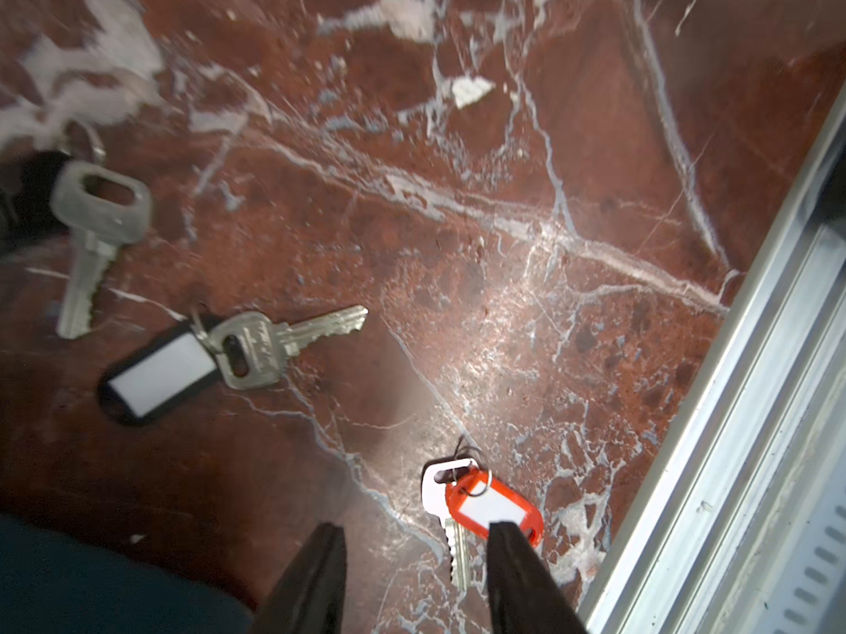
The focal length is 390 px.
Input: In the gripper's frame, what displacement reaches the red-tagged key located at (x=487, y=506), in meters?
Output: right by 0.029, then down by 0.044, then forward by 0.046
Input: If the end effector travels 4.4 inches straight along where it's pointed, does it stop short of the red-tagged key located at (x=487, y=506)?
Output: No
